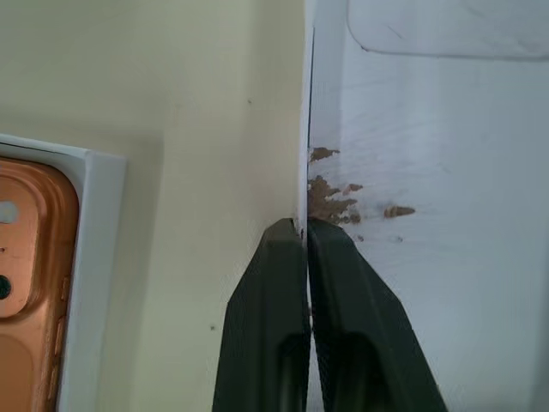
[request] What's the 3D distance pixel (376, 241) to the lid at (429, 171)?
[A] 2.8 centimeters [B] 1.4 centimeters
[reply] A
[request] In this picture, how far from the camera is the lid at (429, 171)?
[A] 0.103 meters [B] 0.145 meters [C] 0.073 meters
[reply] A
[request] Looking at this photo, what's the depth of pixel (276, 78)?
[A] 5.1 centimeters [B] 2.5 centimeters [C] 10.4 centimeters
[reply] C
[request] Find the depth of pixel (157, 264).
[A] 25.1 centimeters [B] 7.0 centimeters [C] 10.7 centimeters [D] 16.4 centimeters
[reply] C
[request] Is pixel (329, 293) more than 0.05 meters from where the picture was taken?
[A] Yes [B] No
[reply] A
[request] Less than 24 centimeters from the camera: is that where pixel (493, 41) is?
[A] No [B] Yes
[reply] B
